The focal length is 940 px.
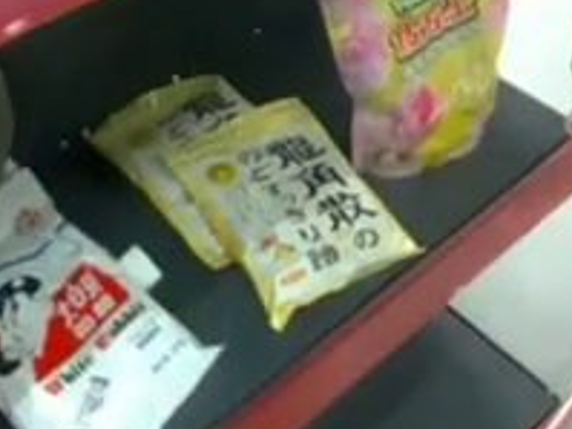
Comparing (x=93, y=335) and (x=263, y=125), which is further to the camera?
(x=263, y=125)

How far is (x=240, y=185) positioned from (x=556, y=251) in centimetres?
71.7

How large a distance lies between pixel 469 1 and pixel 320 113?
6.73 inches

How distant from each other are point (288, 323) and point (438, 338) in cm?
43.2

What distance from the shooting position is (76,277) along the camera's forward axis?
25.69 inches

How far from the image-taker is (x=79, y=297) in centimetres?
64.5

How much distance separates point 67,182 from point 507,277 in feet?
2.34

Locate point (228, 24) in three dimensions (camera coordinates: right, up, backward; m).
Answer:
(-0.051, 0.171, -0.838)

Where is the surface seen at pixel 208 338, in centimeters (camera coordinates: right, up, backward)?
(-5.4, -8.7, -66.8)

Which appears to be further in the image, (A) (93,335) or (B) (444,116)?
(B) (444,116)

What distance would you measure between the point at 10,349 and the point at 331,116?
1.094ft

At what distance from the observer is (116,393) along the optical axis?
0.62 metres

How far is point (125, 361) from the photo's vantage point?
631 mm

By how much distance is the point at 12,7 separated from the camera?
0.31 meters

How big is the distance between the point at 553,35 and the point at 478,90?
1.04 meters

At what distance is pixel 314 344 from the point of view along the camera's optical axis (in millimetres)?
667

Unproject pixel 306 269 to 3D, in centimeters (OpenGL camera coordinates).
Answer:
(1.5, -4.0, -68.1)

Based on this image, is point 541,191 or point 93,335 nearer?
point 93,335

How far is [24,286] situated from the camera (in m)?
0.65

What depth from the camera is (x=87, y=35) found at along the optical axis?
743 mm

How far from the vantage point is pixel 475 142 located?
77.2cm
